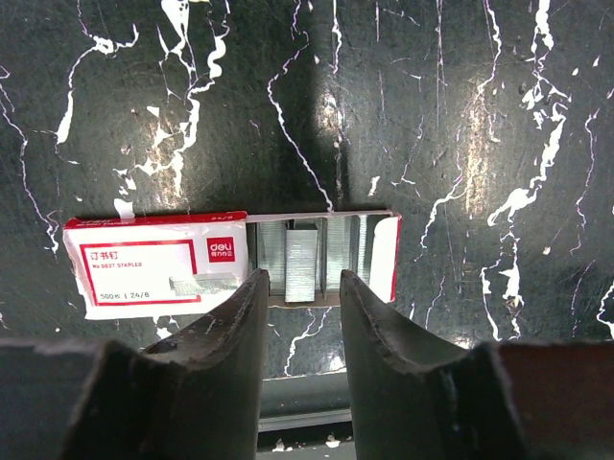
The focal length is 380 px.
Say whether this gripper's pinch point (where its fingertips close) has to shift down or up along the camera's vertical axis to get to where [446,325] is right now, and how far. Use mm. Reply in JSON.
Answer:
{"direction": "down", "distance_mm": 24}

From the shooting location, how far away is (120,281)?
14.6cm

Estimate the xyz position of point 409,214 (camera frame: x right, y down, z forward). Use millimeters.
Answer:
(41, -8, 157)

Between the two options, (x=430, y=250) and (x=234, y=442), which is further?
(x=430, y=250)

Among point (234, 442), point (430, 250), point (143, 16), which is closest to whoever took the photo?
point (234, 442)

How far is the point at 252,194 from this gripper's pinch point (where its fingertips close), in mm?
41

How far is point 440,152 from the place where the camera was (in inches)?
5.88

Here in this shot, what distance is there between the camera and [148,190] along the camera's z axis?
146 millimetres

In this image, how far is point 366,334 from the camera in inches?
3.49

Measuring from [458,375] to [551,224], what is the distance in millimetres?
151

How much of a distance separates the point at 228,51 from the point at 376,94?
0.182 ft

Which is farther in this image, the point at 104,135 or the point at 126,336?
the point at 126,336

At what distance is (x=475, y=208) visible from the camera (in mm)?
159

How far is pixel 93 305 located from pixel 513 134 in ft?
0.59

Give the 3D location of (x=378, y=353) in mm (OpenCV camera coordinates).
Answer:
(14, 24, 77)

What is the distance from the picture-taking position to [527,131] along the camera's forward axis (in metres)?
0.15

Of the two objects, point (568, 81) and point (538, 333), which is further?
point (538, 333)

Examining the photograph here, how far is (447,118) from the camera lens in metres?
0.14

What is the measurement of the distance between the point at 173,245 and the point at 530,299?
0.16m

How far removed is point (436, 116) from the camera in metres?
0.14

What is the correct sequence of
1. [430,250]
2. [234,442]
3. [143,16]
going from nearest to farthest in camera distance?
[234,442], [143,16], [430,250]

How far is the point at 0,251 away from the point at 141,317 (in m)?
0.06

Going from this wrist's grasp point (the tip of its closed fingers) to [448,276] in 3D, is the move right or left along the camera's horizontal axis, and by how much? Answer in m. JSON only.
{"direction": "right", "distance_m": 0.064}

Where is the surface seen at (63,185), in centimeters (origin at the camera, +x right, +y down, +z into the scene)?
(-9.5, -1.9, 14.3)

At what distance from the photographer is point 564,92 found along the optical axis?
0.14m

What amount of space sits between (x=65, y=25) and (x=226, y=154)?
0.07 meters

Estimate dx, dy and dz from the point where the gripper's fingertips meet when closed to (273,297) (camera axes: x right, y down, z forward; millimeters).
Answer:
(-14, 7, 10)
